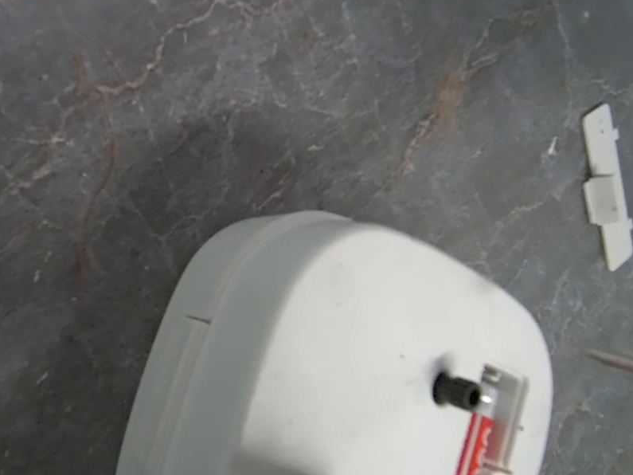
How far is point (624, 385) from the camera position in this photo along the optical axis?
0.260 meters

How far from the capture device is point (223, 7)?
129mm

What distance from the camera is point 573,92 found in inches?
8.98

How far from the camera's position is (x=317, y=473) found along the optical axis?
0.101m

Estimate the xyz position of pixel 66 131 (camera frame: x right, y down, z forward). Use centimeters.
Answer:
(-5.2, -2.1, 10.4)

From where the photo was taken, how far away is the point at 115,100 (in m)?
0.111

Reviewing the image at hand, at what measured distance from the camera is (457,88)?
0.187 m

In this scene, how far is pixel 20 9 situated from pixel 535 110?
0.566 feet

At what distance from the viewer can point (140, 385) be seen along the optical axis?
0.378ft

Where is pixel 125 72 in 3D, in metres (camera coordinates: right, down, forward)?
(-0.042, -0.035, 0.112)

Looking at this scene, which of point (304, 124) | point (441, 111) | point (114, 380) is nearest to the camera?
point (114, 380)

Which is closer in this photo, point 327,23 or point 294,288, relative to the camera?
point 294,288

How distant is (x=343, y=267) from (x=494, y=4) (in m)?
0.128

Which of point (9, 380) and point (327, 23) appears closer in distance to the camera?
point (9, 380)

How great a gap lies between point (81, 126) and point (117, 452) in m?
0.069

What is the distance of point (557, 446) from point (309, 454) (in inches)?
6.27

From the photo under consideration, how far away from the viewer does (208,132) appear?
0.127 m

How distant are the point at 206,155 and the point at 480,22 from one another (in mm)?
108

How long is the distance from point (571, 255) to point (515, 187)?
0.040 meters

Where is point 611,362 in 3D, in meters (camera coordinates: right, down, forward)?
(0.106, 0.046, 0.251)

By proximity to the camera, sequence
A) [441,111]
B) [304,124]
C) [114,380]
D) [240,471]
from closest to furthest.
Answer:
[240,471], [114,380], [304,124], [441,111]

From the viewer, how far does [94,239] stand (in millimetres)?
108
